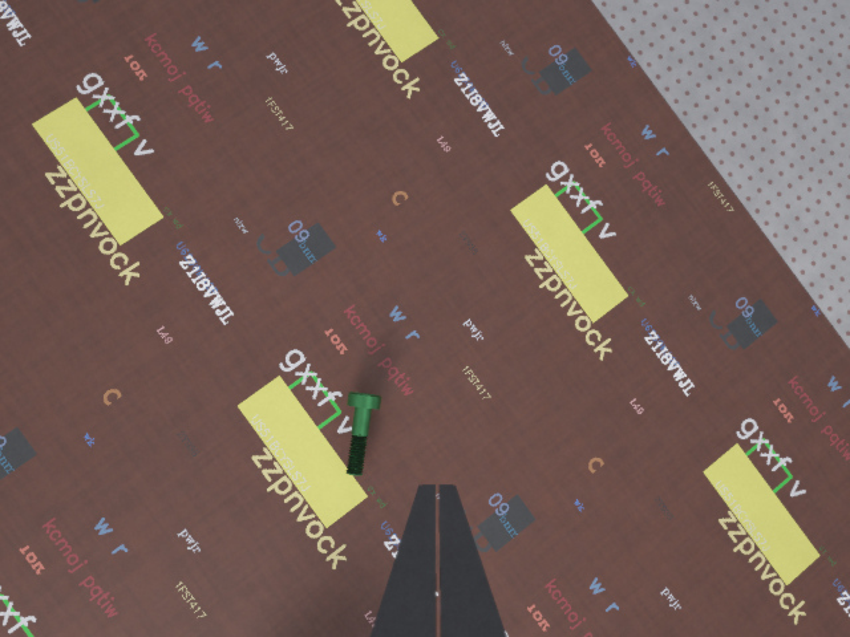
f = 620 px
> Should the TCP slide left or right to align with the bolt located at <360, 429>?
Left!
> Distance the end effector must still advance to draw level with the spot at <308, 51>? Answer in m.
About 0.212 meters.
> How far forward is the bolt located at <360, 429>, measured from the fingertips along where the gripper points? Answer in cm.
It's 12.9 centimeters.
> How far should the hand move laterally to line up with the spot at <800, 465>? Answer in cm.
18.3 centimeters to the right, approximately.
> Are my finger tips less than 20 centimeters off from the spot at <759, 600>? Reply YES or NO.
NO.
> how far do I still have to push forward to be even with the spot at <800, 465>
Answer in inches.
I'd say 6.2 inches.
